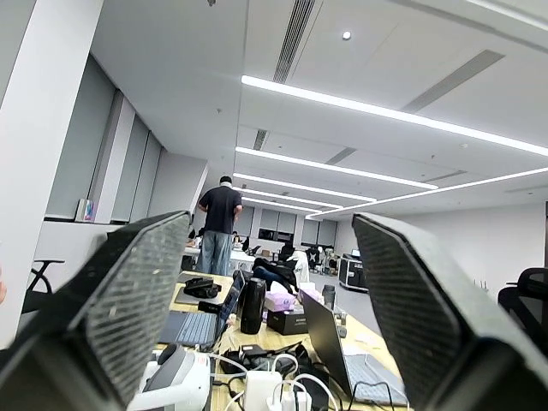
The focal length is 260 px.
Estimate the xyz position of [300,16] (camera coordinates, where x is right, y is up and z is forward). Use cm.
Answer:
(20.7, 140.6, 187.2)

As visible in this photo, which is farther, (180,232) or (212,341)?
(212,341)

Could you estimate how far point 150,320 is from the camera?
71 mm

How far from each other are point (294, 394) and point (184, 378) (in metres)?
0.222

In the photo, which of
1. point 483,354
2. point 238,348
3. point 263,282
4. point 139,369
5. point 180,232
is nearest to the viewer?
point 483,354

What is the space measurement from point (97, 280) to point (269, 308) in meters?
1.192

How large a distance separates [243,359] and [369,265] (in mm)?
819

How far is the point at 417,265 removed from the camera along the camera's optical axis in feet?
0.204

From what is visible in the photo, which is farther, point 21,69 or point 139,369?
point 21,69

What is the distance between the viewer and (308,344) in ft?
3.407

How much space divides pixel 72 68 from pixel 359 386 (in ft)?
6.277

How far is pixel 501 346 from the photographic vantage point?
0.045 m

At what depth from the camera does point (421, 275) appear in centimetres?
6.0

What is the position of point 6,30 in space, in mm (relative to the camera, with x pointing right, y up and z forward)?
(-1093, 746, 1009)

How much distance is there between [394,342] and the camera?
7.1 centimetres

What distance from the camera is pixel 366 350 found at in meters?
1.077

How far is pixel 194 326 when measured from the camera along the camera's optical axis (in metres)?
1.012

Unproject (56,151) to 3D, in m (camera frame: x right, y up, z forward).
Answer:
(-1.146, 0.318, 1.380)

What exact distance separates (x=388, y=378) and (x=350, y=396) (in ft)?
0.713

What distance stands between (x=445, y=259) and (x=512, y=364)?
0.025m

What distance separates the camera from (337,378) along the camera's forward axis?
0.764 m

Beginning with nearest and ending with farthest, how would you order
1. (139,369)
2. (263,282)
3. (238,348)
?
(139,369) < (238,348) < (263,282)

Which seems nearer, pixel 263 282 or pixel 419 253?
pixel 419 253
